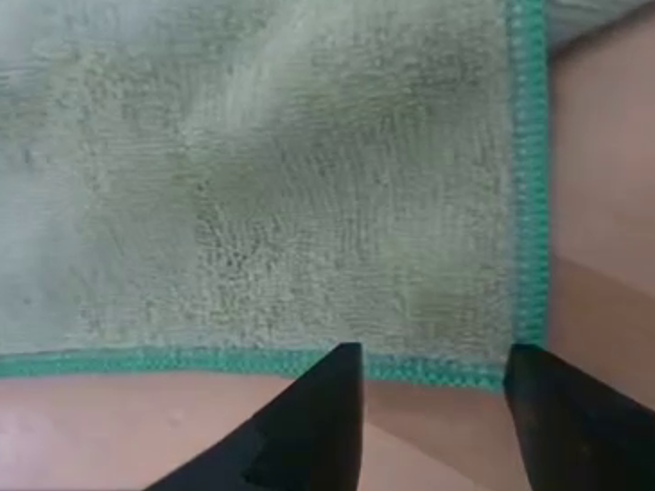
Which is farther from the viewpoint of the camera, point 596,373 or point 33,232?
point 33,232

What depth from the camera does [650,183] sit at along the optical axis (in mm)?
93

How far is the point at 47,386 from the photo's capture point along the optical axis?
0.168m

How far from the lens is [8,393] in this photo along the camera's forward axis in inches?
6.90

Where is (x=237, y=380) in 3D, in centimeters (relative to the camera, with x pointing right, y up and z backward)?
(-2.0, -3.2, -13.8)

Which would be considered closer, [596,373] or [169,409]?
[596,373]

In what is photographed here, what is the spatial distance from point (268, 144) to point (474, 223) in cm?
4.5

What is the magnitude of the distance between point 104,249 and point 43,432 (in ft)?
0.199

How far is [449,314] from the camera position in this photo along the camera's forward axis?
0.110 metres

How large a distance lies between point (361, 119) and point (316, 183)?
16 millimetres

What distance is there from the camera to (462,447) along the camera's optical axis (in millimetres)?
113

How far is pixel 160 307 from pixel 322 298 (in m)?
0.043

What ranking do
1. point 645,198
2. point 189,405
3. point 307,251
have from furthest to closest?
point 189,405 → point 307,251 → point 645,198

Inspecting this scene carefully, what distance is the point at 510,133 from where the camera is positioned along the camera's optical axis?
102mm

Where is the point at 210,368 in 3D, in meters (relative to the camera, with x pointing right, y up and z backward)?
(-0.027, -0.029, -0.140)

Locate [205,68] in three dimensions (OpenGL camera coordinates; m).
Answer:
(-0.025, 0.037, -0.129)

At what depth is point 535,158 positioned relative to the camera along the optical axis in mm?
101

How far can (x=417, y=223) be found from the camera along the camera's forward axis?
4.40 inches

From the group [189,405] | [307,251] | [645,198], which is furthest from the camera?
[189,405]

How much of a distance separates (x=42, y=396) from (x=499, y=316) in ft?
0.428

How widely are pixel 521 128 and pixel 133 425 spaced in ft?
0.391

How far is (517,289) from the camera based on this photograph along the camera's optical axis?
0.341ft
